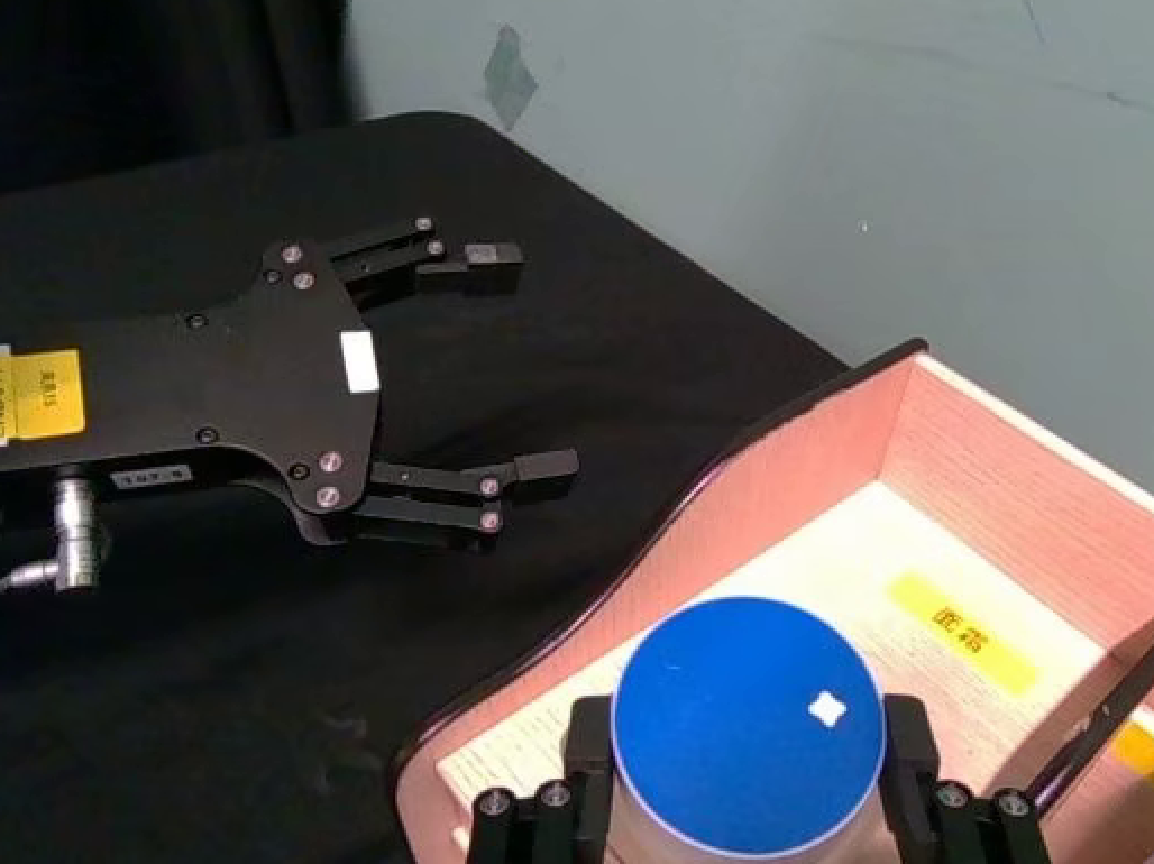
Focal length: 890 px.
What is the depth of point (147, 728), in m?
0.304
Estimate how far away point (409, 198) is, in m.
0.597
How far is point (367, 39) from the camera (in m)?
0.792
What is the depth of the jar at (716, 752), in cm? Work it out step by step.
Physical size: about 4.7 cm
Opposite edges: (613, 751), (882, 755)
Size in the image = sqrt((882 - 613)^2 + (755 - 751)^2) = 269 px
Depth = focal length * physical size / size in the image = 890 * 4.7 / 269 = 15.6 cm
